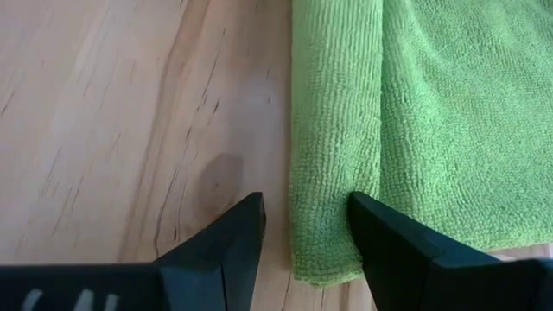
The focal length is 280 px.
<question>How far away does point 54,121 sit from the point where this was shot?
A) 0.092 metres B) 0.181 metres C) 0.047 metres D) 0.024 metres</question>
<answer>A</answer>
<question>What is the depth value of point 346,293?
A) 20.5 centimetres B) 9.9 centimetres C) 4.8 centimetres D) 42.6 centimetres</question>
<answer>B</answer>
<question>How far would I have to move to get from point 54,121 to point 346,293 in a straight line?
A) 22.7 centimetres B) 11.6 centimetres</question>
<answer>B</answer>
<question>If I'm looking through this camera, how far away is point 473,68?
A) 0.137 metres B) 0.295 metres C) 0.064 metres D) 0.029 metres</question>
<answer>A</answer>
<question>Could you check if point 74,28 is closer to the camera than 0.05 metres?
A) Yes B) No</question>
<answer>B</answer>
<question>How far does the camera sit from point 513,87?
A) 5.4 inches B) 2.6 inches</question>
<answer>A</answer>
